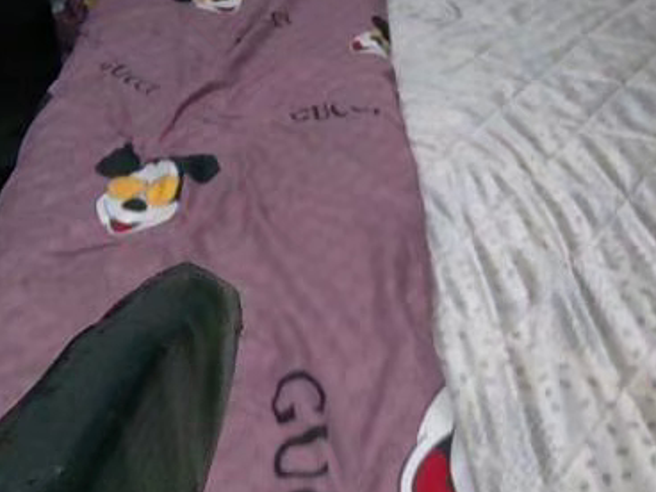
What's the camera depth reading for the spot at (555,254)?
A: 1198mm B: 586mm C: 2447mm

B

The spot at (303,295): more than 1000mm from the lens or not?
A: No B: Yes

A

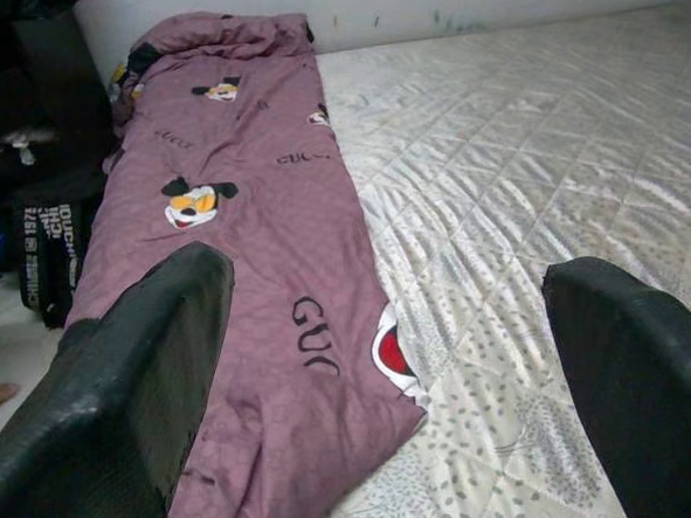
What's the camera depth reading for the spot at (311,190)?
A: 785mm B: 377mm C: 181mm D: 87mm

A

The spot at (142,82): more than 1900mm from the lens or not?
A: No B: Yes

A

